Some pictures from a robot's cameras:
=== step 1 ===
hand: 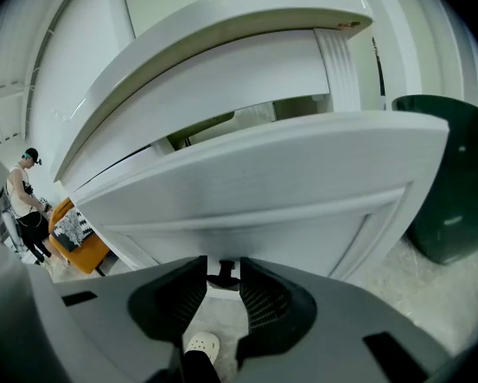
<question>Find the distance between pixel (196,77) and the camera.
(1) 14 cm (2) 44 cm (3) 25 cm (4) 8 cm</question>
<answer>(1)</answer>
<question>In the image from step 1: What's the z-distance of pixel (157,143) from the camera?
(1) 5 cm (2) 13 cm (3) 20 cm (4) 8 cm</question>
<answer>(3)</answer>
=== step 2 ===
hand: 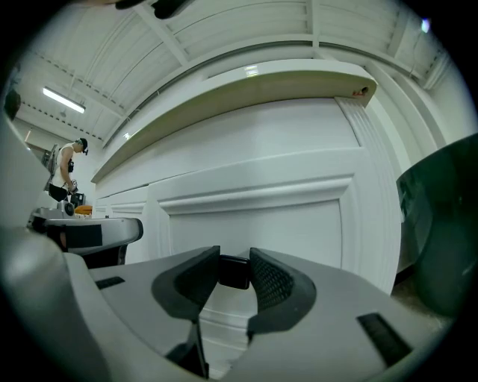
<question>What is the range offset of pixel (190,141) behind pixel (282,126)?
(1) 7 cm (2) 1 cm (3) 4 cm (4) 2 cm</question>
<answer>(3)</answer>
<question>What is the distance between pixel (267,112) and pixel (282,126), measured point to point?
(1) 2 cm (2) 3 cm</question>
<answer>(2)</answer>
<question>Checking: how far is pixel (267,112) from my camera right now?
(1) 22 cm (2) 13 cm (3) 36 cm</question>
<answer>(2)</answer>
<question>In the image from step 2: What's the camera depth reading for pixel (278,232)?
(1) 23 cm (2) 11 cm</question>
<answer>(2)</answer>
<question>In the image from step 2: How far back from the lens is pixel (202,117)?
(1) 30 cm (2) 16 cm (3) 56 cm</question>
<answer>(2)</answer>
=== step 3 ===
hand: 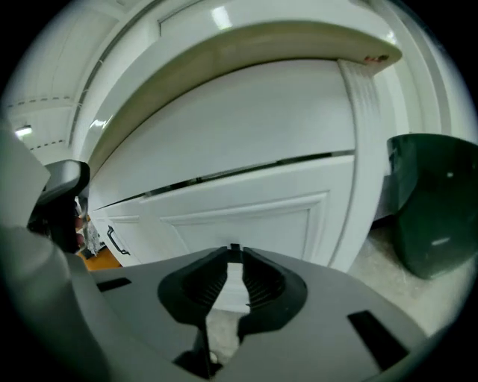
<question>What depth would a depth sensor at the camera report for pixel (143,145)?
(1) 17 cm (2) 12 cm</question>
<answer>(2)</answer>
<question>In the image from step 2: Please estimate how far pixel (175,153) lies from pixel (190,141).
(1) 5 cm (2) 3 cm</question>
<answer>(2)</answer>
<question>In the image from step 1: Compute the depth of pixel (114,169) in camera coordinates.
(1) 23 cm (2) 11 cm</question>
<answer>(1)</answer>
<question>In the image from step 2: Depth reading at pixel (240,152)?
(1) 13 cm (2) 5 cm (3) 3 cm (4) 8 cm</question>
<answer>(1)</answer>
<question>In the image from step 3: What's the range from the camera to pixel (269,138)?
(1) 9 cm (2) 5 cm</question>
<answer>(1)</answer>
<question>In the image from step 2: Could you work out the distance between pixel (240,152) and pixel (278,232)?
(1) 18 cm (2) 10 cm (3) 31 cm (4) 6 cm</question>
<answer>(2)</answer>
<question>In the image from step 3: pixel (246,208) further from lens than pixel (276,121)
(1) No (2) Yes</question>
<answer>(2)</answer>
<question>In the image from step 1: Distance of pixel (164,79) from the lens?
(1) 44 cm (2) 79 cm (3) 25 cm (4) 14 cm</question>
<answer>(4)</answer>
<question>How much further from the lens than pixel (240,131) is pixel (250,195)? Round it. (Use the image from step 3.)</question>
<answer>2 cm.</answer>
